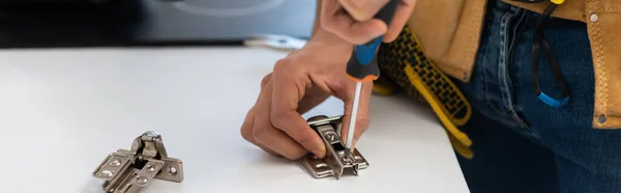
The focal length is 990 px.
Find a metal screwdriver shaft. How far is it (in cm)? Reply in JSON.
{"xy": [353, 119], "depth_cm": 106.2}
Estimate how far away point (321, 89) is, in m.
1.146
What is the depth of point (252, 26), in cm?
145.3
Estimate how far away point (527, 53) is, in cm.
112.3
